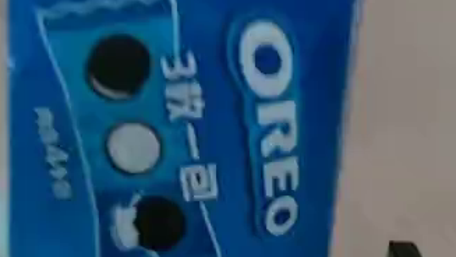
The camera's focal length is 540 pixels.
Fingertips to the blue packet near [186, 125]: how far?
About 3.3 inches straight-line.
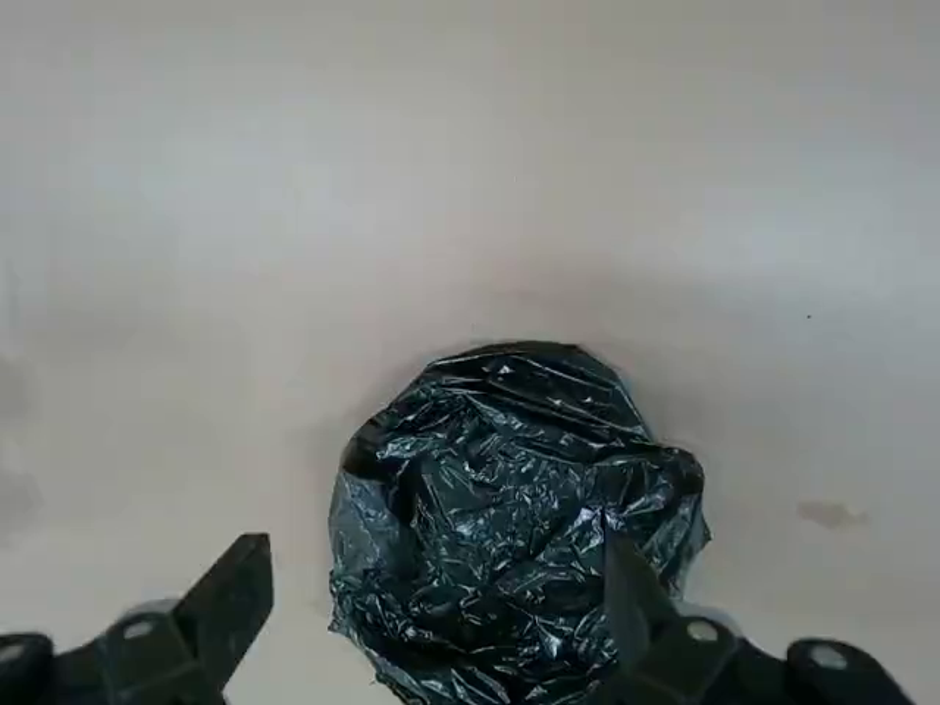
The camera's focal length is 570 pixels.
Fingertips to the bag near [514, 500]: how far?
About 15.1 inches straight-line.
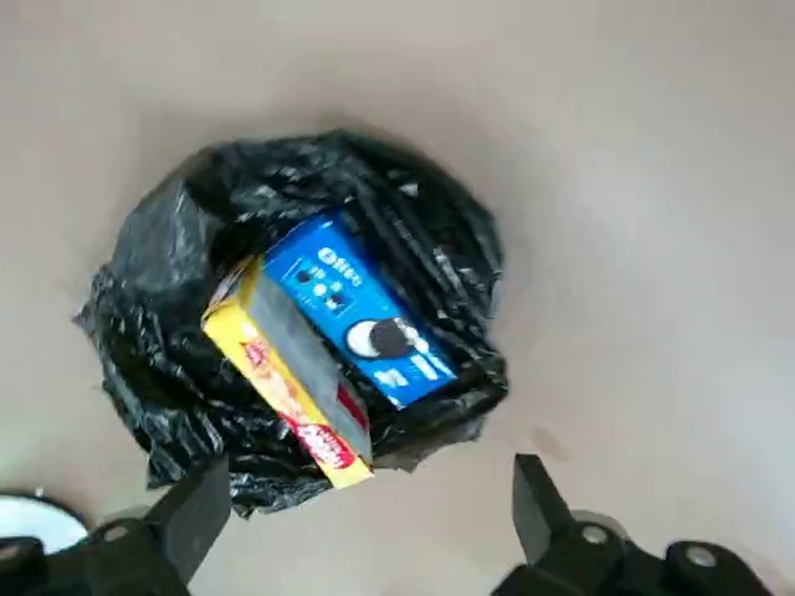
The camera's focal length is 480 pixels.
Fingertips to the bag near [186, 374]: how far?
About 14.2 inches straight-line.
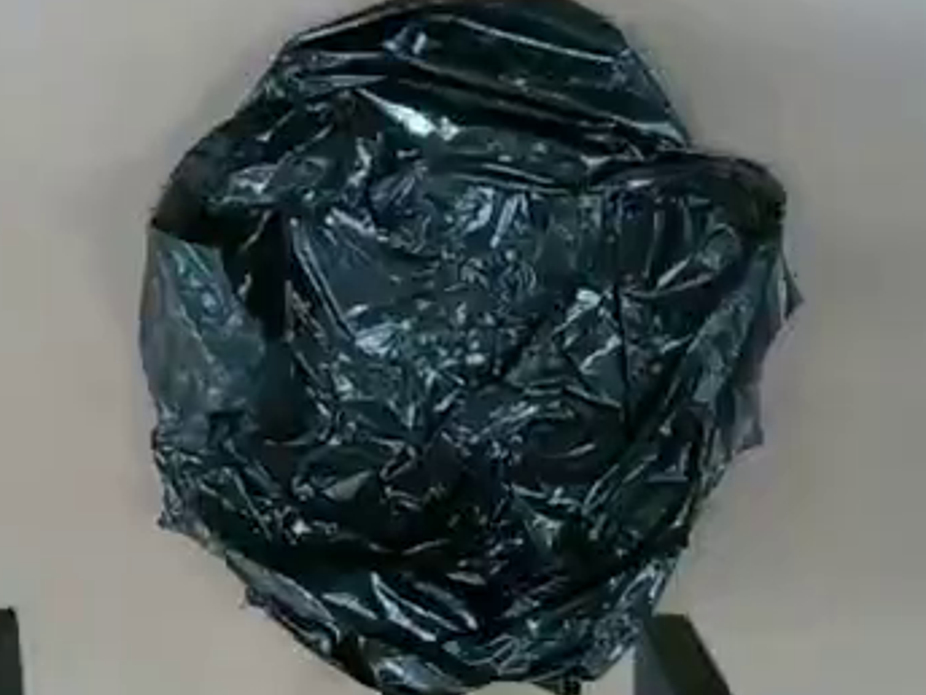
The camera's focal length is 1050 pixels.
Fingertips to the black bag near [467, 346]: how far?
About 16.3 inches straight-line.
